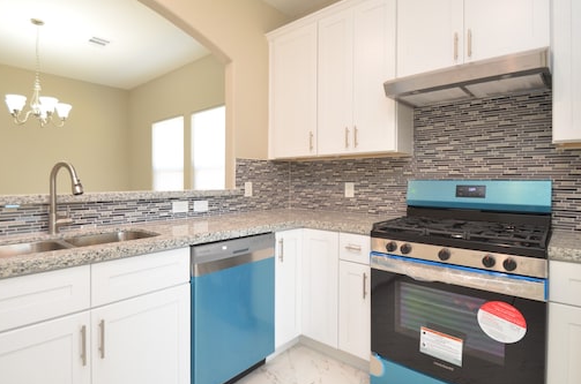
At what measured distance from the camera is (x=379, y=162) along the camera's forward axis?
257 centimetres

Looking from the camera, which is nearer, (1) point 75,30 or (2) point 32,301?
(2) point 32,301

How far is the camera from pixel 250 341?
194 centimetres

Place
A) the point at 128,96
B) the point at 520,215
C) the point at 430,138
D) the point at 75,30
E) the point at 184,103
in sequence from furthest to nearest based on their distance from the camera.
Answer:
the point at 128,96, the point at 184,103, the point at 75,30, the point at 430,138, the point at 520,215

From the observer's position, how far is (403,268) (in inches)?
70.2

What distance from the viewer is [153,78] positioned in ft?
17.4

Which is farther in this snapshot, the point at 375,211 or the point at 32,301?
the point at 375,211

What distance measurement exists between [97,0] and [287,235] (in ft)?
9.48

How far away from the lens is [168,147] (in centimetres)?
508

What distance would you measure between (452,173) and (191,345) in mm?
1903

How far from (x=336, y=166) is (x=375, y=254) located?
1.11m

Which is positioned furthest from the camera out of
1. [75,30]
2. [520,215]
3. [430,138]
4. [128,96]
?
[128,96]

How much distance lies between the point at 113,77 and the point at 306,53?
425cm

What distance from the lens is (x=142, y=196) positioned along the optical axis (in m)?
2.00

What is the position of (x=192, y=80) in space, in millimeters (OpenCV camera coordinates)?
(-1420, -1619, 4539)

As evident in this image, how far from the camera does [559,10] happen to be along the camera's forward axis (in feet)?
5.26

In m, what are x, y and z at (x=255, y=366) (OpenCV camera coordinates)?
(-0.22, 1.08, 2.12)

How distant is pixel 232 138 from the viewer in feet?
8.43

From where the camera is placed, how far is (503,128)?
2.07m

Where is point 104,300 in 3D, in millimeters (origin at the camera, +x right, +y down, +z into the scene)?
(-757, 438, 1311)

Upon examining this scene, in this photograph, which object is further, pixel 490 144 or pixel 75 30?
pixel 75 30

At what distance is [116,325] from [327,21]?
2337 millimetres

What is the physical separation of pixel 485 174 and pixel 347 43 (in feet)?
4.14
